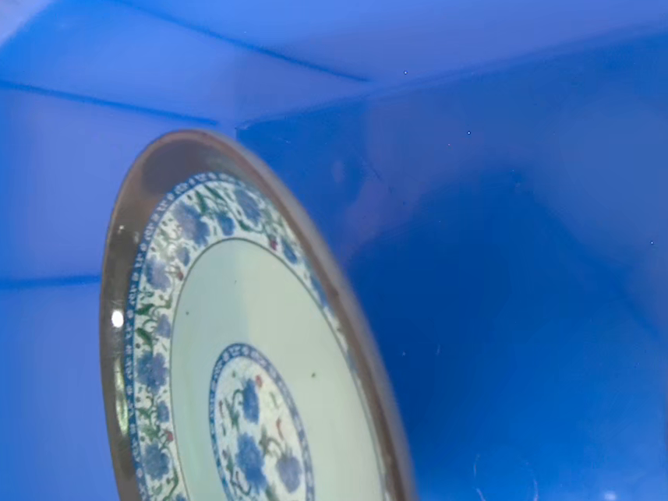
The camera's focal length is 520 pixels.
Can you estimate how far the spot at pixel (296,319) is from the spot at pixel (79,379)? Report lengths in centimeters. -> Roughly 12.3 cm in a straight line.
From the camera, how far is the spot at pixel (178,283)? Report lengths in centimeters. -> The spot at pixel (178,283) sits about 16.6 cm away.
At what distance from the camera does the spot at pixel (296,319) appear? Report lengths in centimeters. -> 12.2 cm, roughly.
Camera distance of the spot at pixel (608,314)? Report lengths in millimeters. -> Its depth is about 120 mm.
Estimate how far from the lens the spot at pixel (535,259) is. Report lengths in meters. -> 0.134 m from the camera.
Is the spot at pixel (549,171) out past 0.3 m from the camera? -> no
